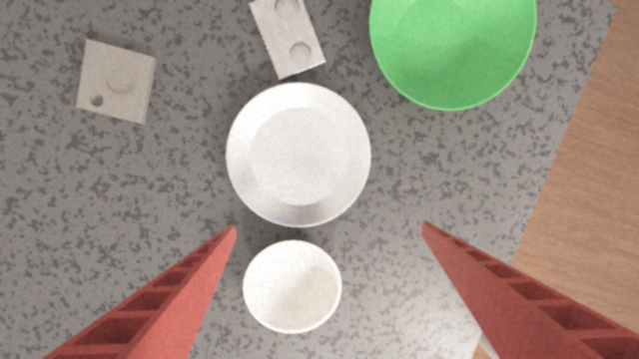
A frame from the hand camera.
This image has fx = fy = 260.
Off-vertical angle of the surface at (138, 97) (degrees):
90
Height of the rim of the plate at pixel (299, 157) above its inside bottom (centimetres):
1.6
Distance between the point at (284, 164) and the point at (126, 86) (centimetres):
22.1
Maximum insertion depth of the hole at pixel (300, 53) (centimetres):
1.0
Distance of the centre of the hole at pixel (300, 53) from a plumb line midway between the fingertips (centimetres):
16.5
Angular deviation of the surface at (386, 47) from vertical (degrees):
47
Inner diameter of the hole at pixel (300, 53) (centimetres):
2.8
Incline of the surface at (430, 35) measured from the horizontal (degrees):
0
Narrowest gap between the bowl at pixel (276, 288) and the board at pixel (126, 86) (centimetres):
22.6
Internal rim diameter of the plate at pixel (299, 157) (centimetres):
18.2
